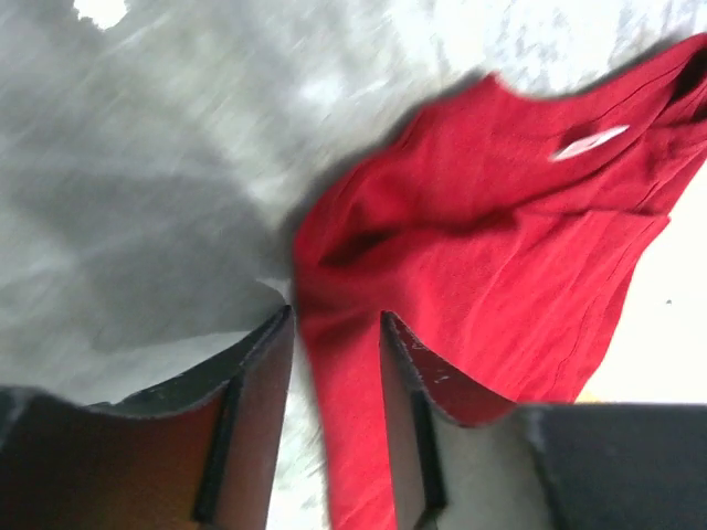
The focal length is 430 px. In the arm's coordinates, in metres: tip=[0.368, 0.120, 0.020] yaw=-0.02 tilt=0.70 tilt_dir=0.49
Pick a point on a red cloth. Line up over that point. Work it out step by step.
Red cloth: pixel (502, 248)
Spot straight below the gripper: (326, 311)
Error right in the image ≈ 0.079 m
Error up in the image ≈ 0.005 m
Image right, in the arm's axes = (cos(yaw), sin(yaw)) = (cos(-0.02), sin(-0.02)) = (1.000, -0.020)
Image up, in the arm's axes = (-sin(yaw), cos(yaw)) = (0.020, 1.000)
Move = error right · image right + error up · image up = 0.079 · (1.000, -0.020) + 0.005 · (0.020, 1.000) = (0.079, 0.003) m
Target = tip + move = (0.368, 0.120) + (0.079, 0.003) = (0.447, 0.123) m
Distance to move = √(0.079² + 0.003²) = 0.079 m
Lined up already (within 0.02 m)? 0.079 ≥ 0.02, so no
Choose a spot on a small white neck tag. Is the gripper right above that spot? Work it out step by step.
Small white neck tag: pixel (590, 142)
Spot straight below the gripper: (326, 311)
Error right in the image ≈ 0.141 m
Error up in the image ≈ 0.038 m
Image right, in the arm's axes = (cos(yaw), sin(yaw)) = (cos(-0.02), sin(-0.02)) = (1.000, -0.020)
Image up, in the arm's axes = (-sin(yaw), cos(yaw)) = (0.020, 1.000)
Move = error right · image right + error up · image up = 0.141 · (1.000, -0.020) + 0.038 · (0.020, 1.000) = (0.142, 0.035) m
Target = tip + move = (0.368, 0.120) + (0.142, 0.035) = (0.510, 0.155) m
Distance to move = √(0.142² + 0.035²) = 0.146 m
Lined up (within 0.02 m)? 0.146 ≥ 0.02, so no
